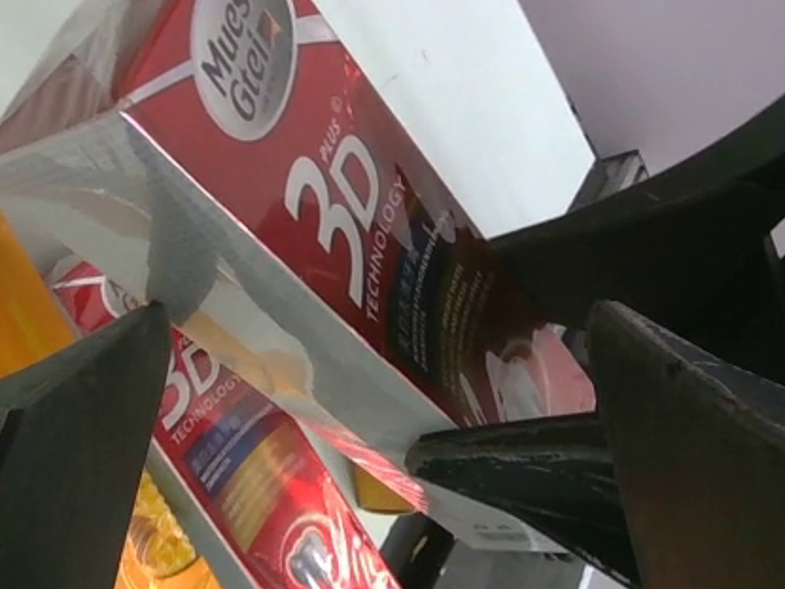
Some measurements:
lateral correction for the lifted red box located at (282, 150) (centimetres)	left 1.7
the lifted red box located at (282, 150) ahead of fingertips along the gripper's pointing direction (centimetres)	1.9
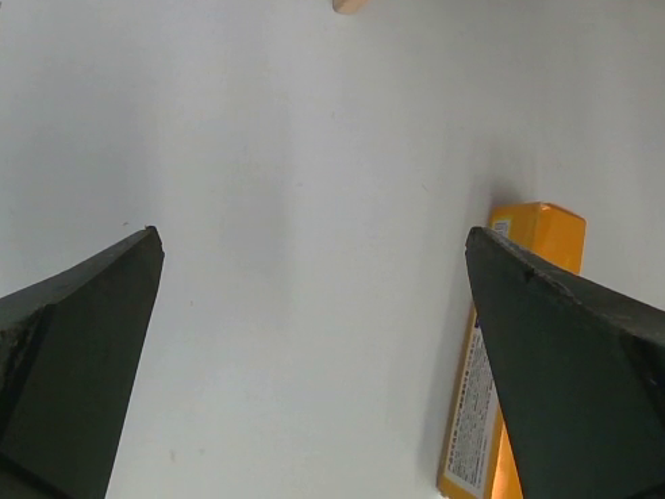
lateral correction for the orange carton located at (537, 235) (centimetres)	right 13.8
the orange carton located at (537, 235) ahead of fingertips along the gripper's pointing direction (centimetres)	9.9
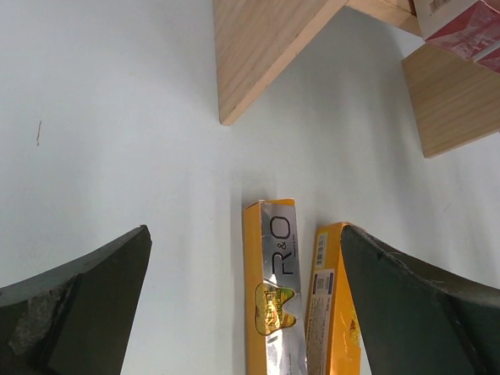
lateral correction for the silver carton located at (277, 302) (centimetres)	right 3.2
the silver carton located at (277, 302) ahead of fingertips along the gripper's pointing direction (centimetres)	4.5
